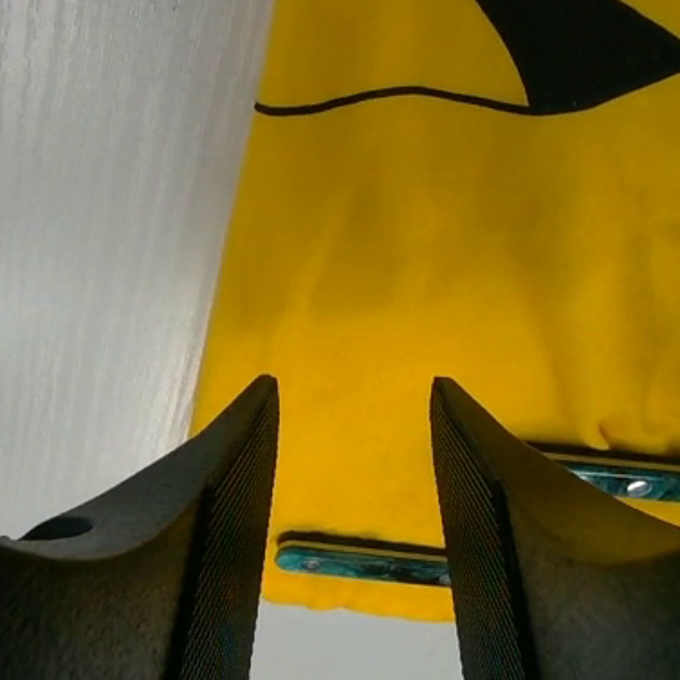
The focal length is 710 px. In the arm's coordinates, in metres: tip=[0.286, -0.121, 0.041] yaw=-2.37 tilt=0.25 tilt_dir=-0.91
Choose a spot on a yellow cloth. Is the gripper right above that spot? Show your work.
Yellow cloth: pixel (556, 262)
Where the gripper would land: (349, 322)
Offset right in the picture ≈ 0.046 m
Offset up in the picture ≈ 0.020 m
Picture right, in the arm's axes = (cos(yaw), sin(yaw)) = (cos(-2.37), sin(-2.37)) = (-0.717, -0.697)
Picture up, in the arm's axes = (-sin(yaw), cos(yaw)) = (0.697, -0.717)
Move = offset right × picture right + offset up × picture up = 0.046 × (-0.717, -0.697) + 0.020 × (0.697, -0.717) = (-0.019, -0.046) m
New position = tip + move = (0.286, -0.121) + (-0.019, -0.046) = (0.267, -0.167) m
Length of the move = √((-0.019)² + (-0.046)²) = 0.050 m
Lined up (within 0.02 m)? 0.050 ≥ 0.02, so no
